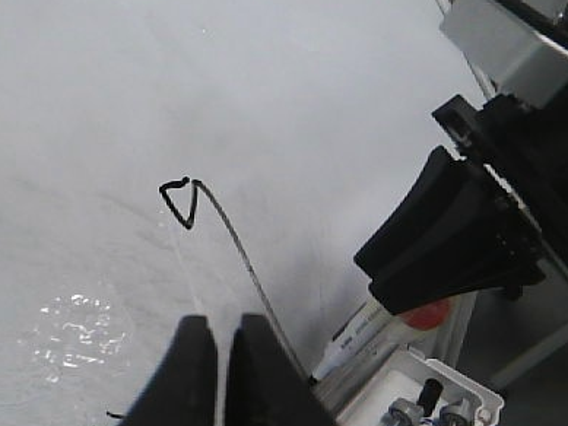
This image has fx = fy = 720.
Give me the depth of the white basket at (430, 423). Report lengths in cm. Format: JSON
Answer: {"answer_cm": 62.6}
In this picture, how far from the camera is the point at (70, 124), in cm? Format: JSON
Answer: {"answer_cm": 33.0}
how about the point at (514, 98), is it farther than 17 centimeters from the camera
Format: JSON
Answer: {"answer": true}
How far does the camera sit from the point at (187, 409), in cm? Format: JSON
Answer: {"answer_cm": 8.4}
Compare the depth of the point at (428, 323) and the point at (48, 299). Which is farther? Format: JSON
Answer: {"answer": "point at (428, 323)"}
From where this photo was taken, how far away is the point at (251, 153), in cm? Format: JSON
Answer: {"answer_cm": 42.1}
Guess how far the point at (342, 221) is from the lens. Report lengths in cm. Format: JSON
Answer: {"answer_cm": 46.8}
